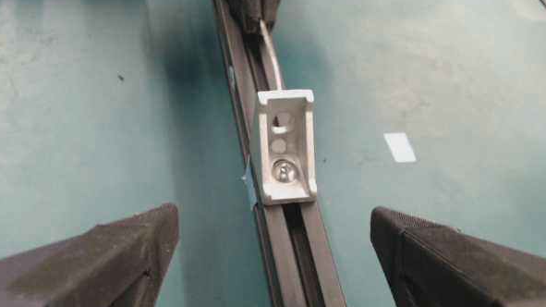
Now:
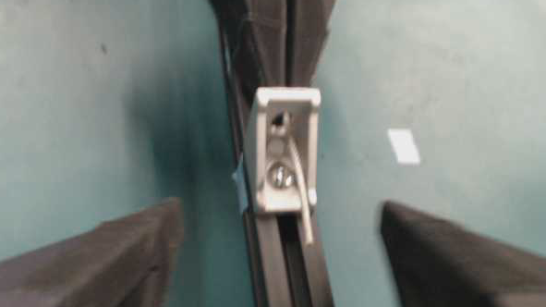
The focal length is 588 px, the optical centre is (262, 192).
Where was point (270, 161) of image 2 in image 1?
[274, 158]
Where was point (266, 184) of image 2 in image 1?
[271, 178]
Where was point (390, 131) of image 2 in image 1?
[386, 135]
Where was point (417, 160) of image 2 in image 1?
[413, 159]
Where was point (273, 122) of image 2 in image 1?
[273, 122]
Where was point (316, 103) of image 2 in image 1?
[310, 100]
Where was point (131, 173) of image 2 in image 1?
[147, 183]
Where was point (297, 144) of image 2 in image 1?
[297, 141]
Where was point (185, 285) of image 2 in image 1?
[202, 280]
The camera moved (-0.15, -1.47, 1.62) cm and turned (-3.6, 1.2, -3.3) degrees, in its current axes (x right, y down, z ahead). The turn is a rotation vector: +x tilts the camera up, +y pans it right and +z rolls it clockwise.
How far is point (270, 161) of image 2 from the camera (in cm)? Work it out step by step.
In image 1: (274, 158)
Lens distortion: small
Corrected for the turn = (274, 158) rotated by (3.6, -1.2, 3.3) degrees = (265, 121)
Shift in y = 121 - 161 = -40 px
Pixels from centre = 121 - 192 = -71 px
Depth = (focal length · move down - pixels from centre · move ahead) / shift = (588 · (-1.47) - (-71) · 1.62) / (-40) = (-864.36 - (-115.02)) / (-40) = -749.34 / (-40) = 18.7 cm
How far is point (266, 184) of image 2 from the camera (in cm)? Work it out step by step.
In image 1: (271, 178)
Lens distortion: small
Corrected for the turn = (271, 178) rotated by (3.6, -1.2, 3.3) degrees = (261, 141)
Shift in y = 141 - 184 = -43 px
Pixels from centre = 141 - 192 = -51 px
Depth = (focal length · move down - pixels from centre · move ahead) / shift = (588 · (-1.47) - (-51) · 1.62) / (-43) = (-864.36 - (-82.62)) / (-43) = -781.74 / (-43) = 18.2 cm
